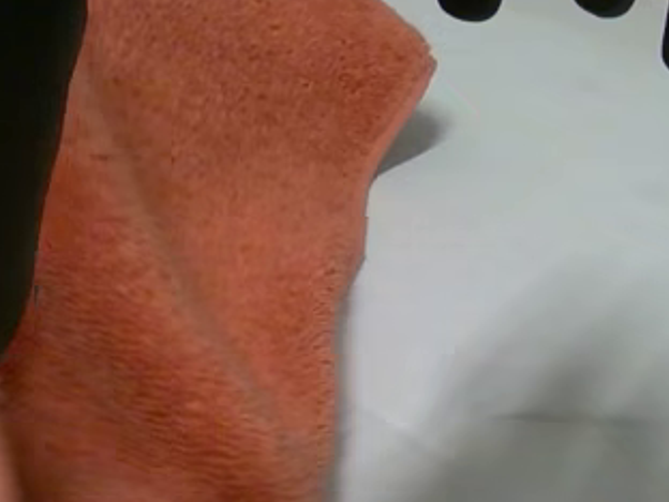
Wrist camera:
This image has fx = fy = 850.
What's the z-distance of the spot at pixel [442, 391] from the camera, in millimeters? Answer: 241
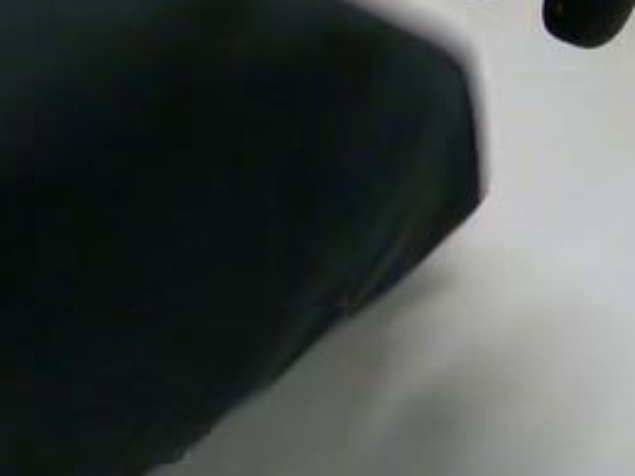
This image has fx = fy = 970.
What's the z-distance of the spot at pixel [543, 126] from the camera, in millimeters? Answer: 369
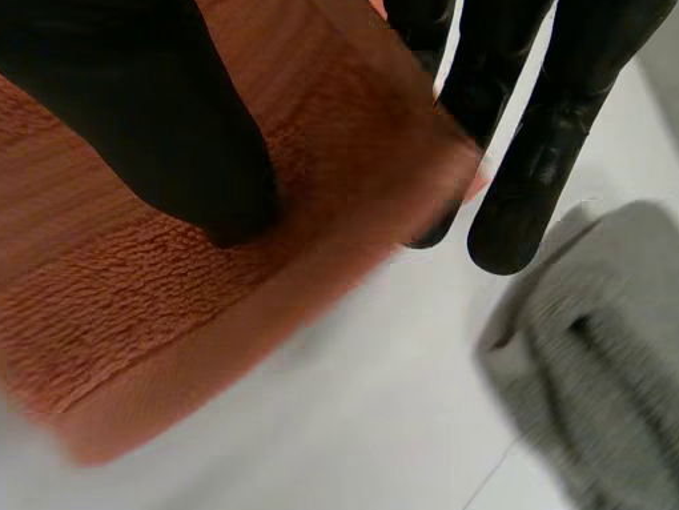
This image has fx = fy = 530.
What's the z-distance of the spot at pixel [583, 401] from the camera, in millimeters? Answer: 251
